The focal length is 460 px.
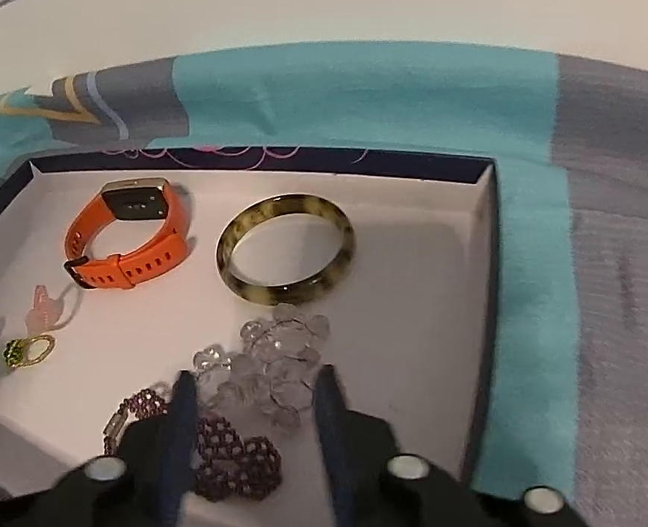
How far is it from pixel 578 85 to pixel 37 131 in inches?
17.95

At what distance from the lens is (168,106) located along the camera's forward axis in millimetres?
315

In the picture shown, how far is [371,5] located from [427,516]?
262 mm

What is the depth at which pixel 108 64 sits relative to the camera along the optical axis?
1.059ft

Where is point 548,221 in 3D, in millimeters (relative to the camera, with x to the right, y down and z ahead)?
(103, -19, 191)

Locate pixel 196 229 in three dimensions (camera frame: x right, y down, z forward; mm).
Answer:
(-64, -17, 225)

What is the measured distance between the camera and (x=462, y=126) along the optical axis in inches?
10.21

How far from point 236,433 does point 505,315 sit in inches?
4.24

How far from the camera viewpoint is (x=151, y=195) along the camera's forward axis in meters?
0.223

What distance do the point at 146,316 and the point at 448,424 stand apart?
0.441 ft

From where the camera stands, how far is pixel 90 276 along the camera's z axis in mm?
198

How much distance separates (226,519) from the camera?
0.423ft

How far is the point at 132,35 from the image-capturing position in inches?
11.76

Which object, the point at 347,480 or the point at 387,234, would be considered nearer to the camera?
the point at 347,480

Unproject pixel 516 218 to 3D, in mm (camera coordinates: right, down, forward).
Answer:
(89, -20, 196)

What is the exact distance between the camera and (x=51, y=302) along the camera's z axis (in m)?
0.198

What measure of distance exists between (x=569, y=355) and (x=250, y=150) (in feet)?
0.554

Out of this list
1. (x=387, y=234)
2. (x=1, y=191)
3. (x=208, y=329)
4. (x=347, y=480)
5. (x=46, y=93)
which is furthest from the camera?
(x=46, y=93)

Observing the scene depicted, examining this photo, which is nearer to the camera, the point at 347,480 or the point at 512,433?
the point at 347,480

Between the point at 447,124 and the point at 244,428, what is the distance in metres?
0.208

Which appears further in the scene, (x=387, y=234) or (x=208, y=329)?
(x=387, y=234)

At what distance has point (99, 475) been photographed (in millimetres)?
69

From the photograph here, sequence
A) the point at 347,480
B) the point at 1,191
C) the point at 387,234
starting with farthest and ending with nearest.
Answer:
the point at 1,191, the point at 387,234, the point at 347,480
